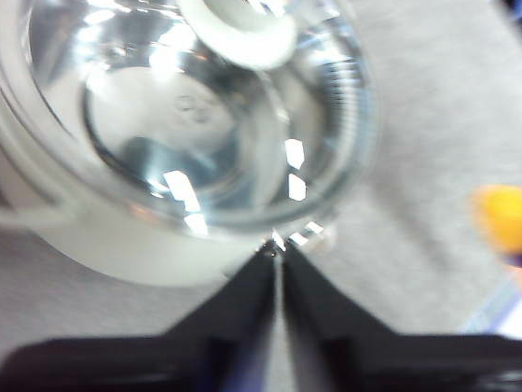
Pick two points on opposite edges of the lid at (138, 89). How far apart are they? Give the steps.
Physical size ≈ 22.2 cm
Opposite edges: (4, 89), (368, 89)
Apparent size = 368 − 4 = 364 px
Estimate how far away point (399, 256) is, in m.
0.446
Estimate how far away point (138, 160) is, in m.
0.326
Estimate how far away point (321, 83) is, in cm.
32.7
